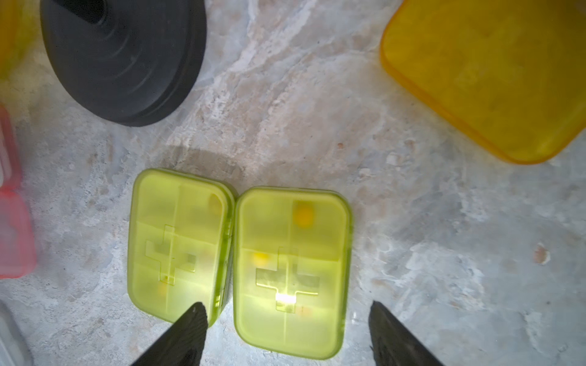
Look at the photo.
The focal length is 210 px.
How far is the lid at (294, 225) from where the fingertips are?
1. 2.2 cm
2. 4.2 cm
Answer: 2
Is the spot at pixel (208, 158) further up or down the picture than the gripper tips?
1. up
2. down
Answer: 1
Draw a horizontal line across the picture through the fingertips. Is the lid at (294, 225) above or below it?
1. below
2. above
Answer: 2
